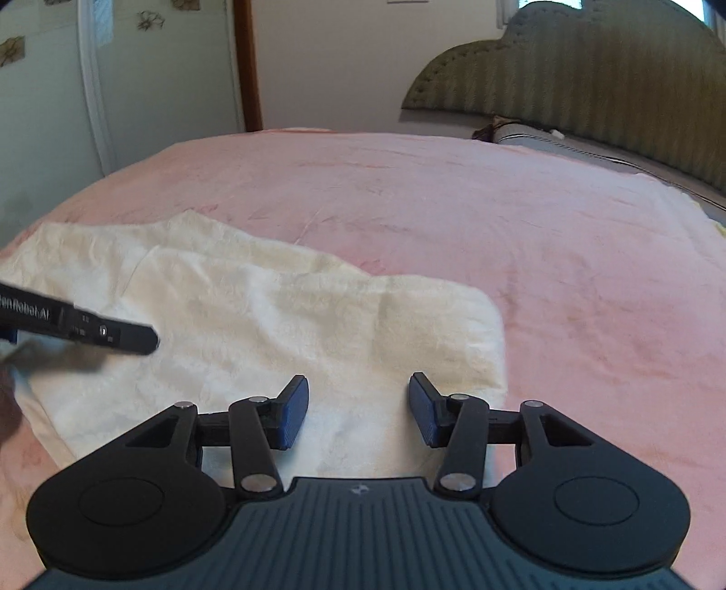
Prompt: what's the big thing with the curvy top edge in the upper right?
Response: It's a padded grey-green headboard.

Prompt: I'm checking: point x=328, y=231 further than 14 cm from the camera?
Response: yes

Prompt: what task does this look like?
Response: folding or arranging white cloth

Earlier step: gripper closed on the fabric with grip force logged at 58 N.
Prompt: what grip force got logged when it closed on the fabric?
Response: The logged grip force was 58 N.

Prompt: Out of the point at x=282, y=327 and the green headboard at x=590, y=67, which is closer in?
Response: the point at x=282, y=327

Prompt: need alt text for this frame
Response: Black robot grippers around a crumpled white cloth on a pink-covered bed.

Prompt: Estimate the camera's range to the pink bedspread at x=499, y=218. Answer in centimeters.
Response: approximately 28.1 cm

